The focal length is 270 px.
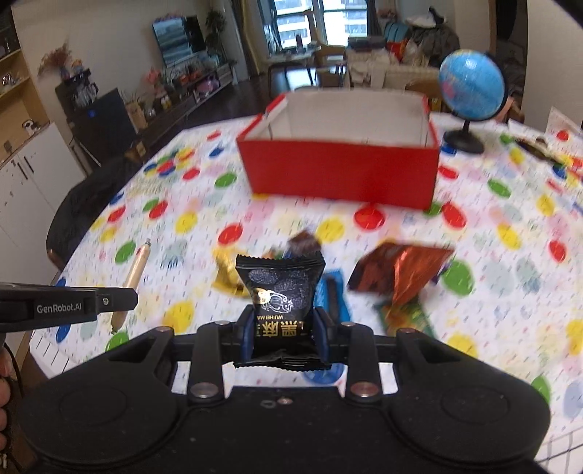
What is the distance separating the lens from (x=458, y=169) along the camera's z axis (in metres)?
0.407

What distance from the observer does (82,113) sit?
1.620 m

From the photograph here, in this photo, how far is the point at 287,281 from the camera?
14.4 centimetres

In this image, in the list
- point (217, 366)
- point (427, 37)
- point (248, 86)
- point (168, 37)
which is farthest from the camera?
point (248, 86)

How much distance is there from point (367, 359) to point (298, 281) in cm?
7.6

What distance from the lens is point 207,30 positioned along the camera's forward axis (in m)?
3.264

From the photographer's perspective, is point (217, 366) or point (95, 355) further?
point (95, 355)

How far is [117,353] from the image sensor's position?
0.226ft

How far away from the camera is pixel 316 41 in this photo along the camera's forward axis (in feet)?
11.410

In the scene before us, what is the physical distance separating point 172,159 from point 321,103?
39.8cm

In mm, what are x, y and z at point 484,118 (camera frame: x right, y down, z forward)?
(385, -252, 377)

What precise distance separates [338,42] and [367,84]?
125.09 inches

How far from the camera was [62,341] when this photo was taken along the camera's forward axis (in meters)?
0.306

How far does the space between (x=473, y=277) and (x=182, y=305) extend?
0.364m

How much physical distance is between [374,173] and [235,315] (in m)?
0.249

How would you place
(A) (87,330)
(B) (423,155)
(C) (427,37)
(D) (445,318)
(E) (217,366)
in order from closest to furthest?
(E) (217,366) → (D) (445,318) → (B) (423,155) → (A) (87,330) → (C) (427,37)

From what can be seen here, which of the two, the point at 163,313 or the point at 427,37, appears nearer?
the point at 163,313

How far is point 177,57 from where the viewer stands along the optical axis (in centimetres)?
292.9

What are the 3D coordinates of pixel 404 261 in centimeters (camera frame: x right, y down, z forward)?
(10.9, 1.3, 23.4)

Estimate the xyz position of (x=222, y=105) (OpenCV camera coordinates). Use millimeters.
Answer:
(-872, -1958, 3296)

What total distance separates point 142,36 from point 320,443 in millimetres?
3874

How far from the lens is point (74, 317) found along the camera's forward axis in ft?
0.373

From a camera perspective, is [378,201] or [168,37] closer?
[378,201]
